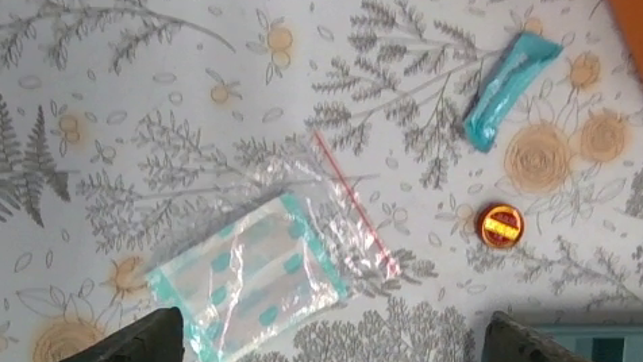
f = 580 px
### From the wrist camera's view, if the gripper slides right, is it moving away from or toward the teal packet at (531, 56)?
toward

### To open up the sideways distance to the teal packet at (531, 56), should the arm shift right or left as seen by the wrist camera?
left

